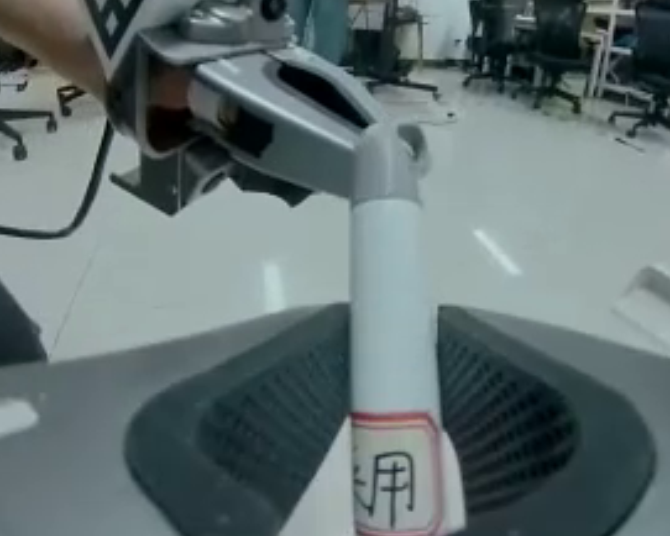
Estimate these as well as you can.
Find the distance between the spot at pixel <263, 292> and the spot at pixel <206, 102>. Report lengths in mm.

785 mm.

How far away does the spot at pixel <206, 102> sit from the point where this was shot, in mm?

149 mm.

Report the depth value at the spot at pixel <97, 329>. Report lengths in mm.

783 mm.

